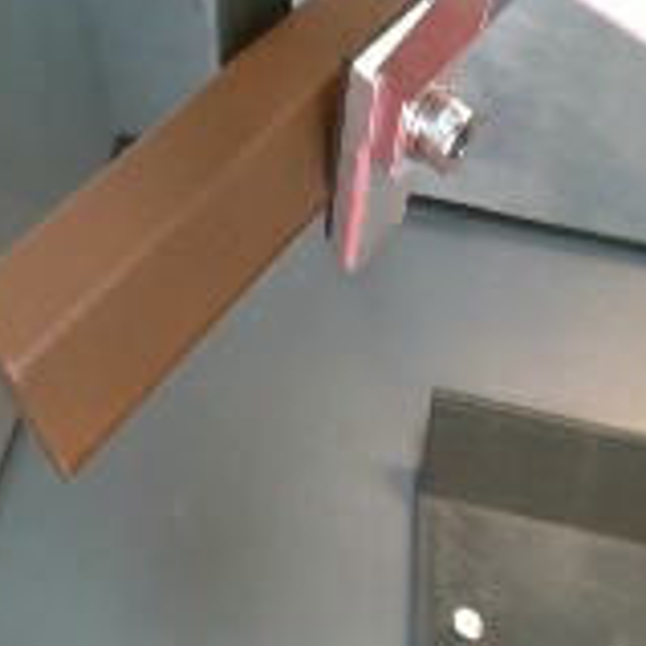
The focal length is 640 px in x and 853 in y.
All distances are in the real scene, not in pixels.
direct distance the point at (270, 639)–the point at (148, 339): 20.5 centimetres.
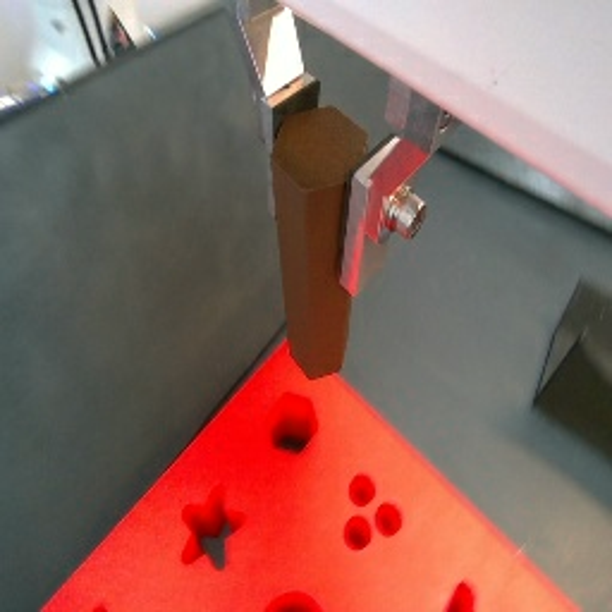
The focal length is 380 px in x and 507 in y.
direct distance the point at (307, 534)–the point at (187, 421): 12.5 centimetres.
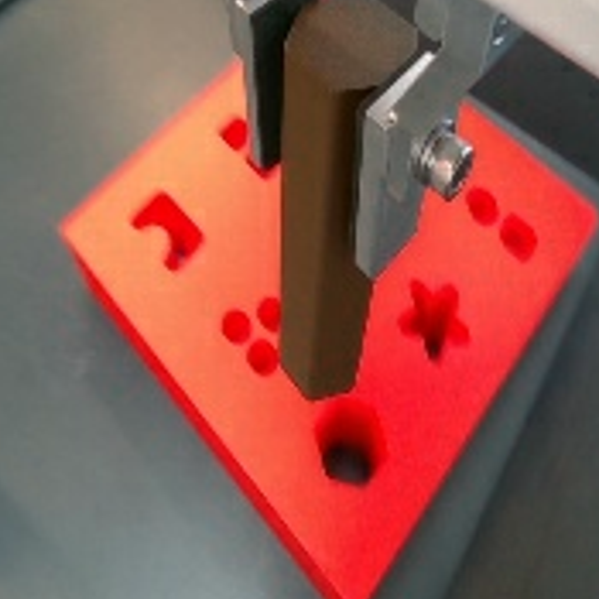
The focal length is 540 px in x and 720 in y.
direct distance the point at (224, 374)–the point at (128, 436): 8.0 centimetres.
